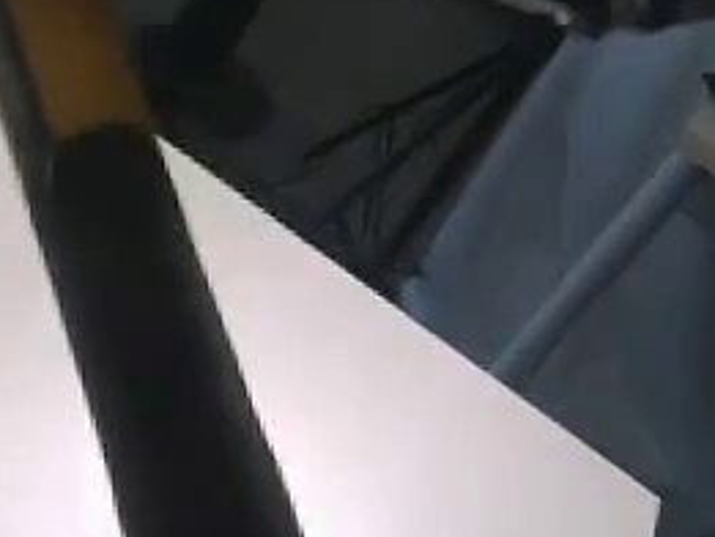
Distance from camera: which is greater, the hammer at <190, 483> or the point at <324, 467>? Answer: The point at <324, 467>.
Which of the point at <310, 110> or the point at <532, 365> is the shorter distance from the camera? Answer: The point at <532, 365>.
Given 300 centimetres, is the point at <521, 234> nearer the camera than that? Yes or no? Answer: Yes.
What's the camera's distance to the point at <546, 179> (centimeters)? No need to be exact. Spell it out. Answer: Two hundred six centimetres.
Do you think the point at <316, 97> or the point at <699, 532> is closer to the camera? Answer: The point at <699, 532>.
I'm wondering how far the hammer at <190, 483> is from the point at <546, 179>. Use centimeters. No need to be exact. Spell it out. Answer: Two hundred centimetres.
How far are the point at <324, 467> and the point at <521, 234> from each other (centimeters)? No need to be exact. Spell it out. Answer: One hundred fifty-two centimetres.
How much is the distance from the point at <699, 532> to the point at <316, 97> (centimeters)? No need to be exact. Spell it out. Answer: One hundred thirty-two centimetres.
